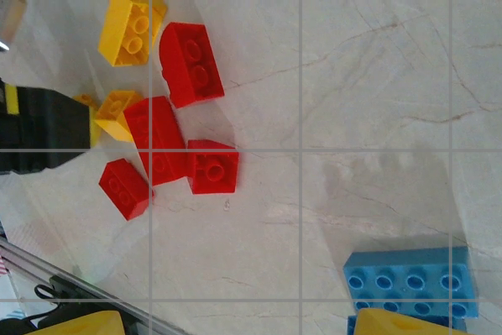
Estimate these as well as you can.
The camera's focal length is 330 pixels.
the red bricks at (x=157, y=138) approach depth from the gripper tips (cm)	17.9
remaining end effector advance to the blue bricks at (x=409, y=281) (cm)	7.2
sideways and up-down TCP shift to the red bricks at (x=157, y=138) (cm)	6.0 left and 0.5 up
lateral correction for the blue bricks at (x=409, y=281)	right
